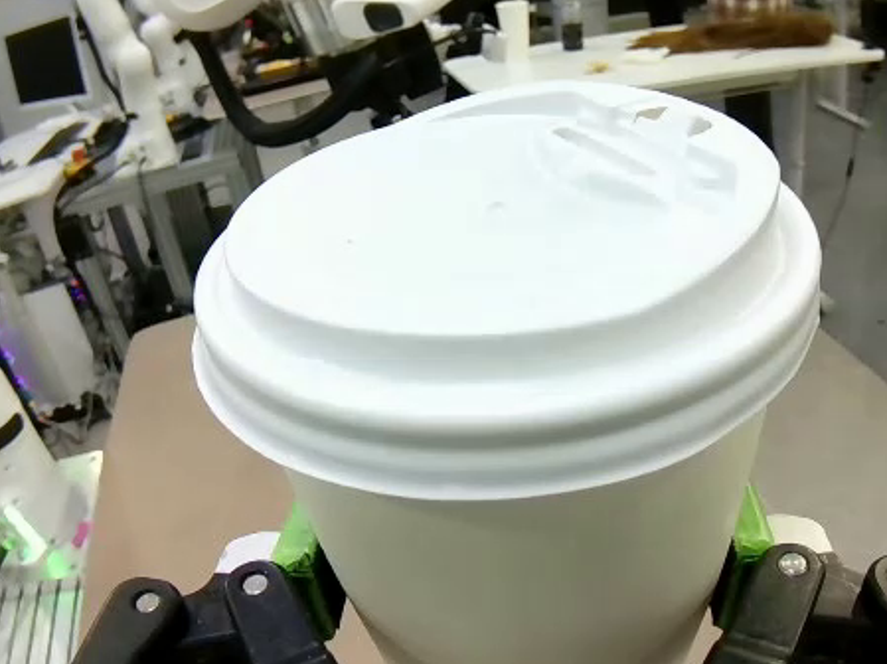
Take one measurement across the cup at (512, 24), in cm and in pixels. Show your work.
True size ≈ 16.3 cm
Edges: (512, 0), (512, 58)
Apparent size = 58 - 0 = 58 px
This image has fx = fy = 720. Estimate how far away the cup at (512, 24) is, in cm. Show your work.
Depth = focal length · true size / apparent size = 720 · 16.3 / 58 = 202.3 cm
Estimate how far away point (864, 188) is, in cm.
308.1
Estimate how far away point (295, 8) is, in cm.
51.2
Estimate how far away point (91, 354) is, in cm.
227.6
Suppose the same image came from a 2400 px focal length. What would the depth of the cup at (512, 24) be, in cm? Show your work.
Depth = focal length · true size / apparent size = 2400 · 16.3 / 58 = 674.5 cm
